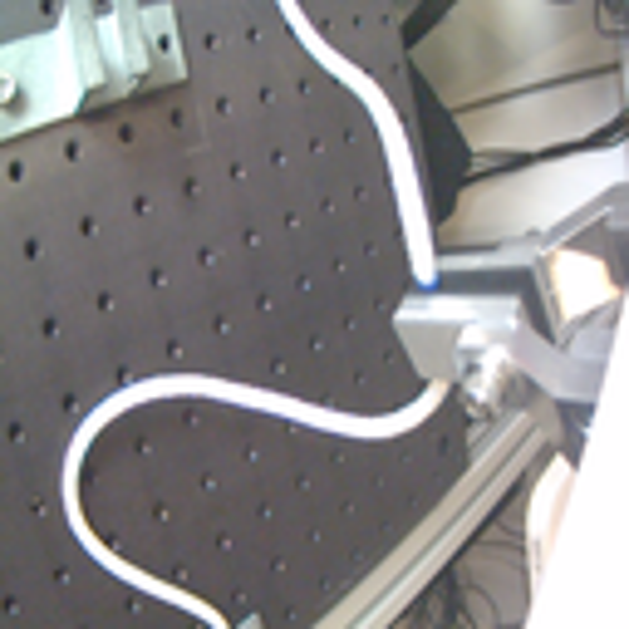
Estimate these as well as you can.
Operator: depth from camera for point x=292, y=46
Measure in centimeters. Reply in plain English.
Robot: Maybe 26.4 centimetres.
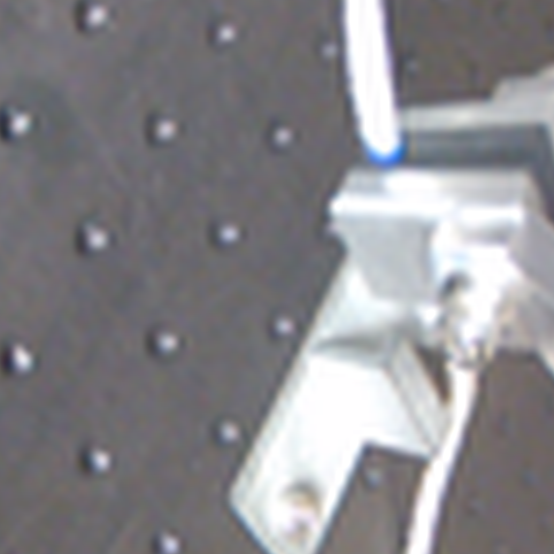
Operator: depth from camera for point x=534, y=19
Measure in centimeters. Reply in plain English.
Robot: Maybe 28.3 centimetres.
